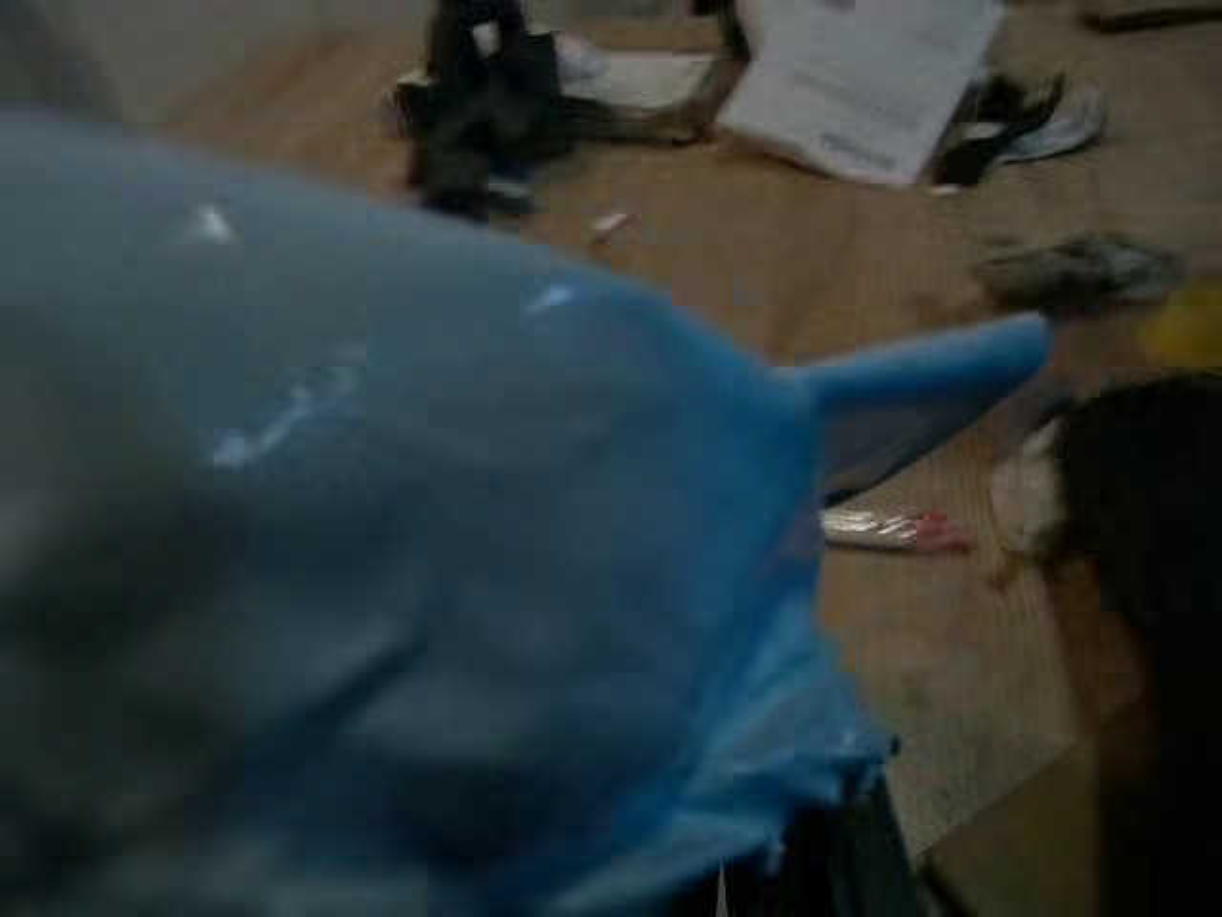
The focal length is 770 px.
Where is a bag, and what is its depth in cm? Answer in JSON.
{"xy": [384, 574], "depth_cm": 5.8}
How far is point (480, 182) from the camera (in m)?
0.36
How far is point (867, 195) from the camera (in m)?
0.34
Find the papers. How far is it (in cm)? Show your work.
Pixel: (869, 86)
Endpoints: (752, 57), (963, 98)
Size in the image = sqrt((963 - 752)**2 + (98 - 57)**2) = 215 px
True size ~ 10.7 cm
Distance from the camera = focal length * true size / size in the image = 770 * 10.7 / 215 = 38.3 cm
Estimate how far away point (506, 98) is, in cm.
38.2
